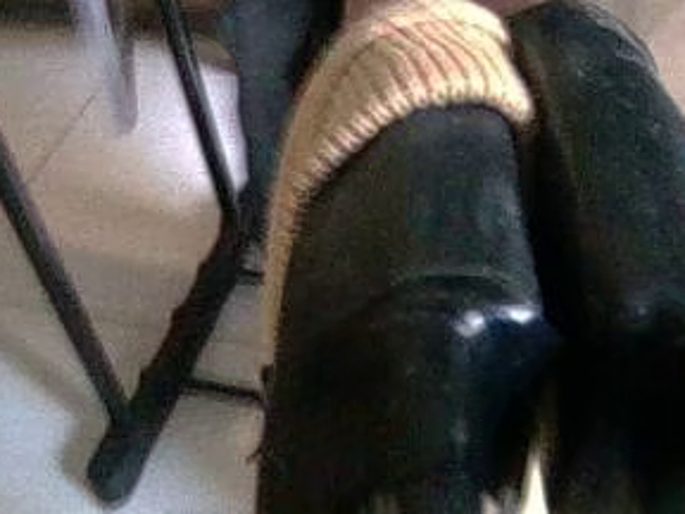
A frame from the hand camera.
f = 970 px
<question>nearer the camera? point (155, 486) or point (486, 82)
Return JSON.</question>
<answer>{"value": "point (486, 82)"}</answer>
<question>What's the z-distance of point (605, 39) from the camera (centimeters)? Return JSON.</question>
<answer>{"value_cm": 7.3}</answer>
<question>Looking at this photo, what's the depth of point (115, 460) (centimeters)? Return JSON.</question>
<answer>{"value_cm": 88.3}</answer>
